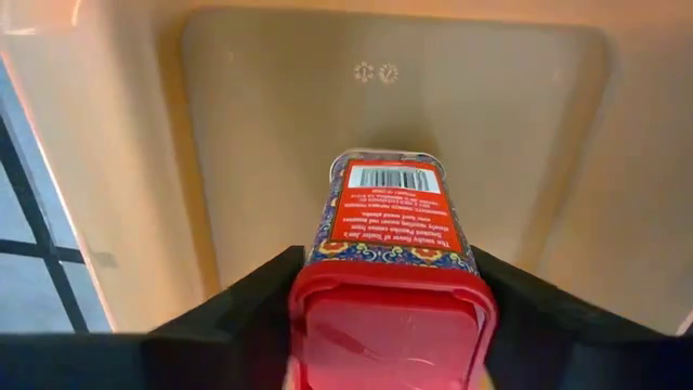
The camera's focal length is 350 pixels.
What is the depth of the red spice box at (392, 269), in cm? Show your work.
Actual span ≈ 4.0 cm
Opposite edges: (303, 269), (476, 269)
Span in the image = 476 - 303 = 173 px
Depth = focal length * actual span / span in the image = 350 * 4.0 / 173 = 8.1 cm
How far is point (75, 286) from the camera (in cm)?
139.3
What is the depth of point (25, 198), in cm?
119.6
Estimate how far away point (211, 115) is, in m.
0.141
